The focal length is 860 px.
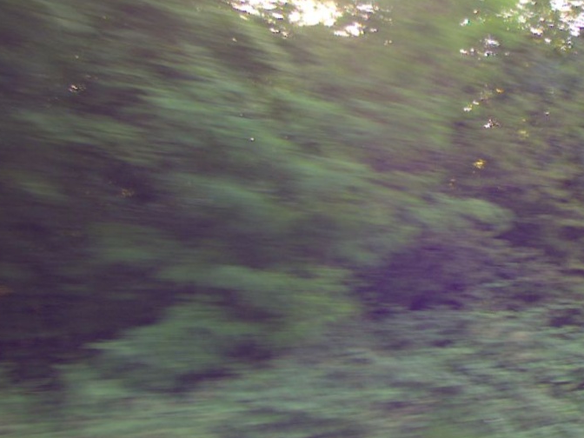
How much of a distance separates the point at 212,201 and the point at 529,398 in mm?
5758

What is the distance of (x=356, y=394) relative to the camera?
10.7 meters

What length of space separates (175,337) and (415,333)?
12.8 ft

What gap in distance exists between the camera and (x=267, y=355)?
1132 centimetres

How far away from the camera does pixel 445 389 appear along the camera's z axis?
37.6 feet

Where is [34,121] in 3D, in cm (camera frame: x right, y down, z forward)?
(-282, -101, 1011)

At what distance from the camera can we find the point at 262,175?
39.0 feet

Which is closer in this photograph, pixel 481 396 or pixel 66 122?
pixel 66 122

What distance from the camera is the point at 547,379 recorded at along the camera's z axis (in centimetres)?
1303

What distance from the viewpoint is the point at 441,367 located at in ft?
40.2

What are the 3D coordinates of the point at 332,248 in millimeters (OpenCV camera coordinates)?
(523, 363, 11069)

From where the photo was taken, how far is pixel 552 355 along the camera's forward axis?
14430mm

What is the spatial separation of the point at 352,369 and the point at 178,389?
2.34 metres

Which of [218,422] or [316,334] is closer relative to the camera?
[218,422]

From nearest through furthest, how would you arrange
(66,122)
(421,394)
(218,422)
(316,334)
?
(218,422), (66,122), (421,394), (316,334)

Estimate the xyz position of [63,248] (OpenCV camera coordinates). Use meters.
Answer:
(-3.33, 0.44, 13.23)

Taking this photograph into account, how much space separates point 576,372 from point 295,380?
214 inches

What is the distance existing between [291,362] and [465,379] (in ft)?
8.00

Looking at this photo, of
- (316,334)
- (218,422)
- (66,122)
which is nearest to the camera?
(218,422)

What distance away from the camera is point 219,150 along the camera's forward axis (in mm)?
11426

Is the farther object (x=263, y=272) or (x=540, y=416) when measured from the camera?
(x=540, y=416)

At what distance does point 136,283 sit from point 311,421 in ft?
9.34

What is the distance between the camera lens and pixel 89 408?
1034 cm
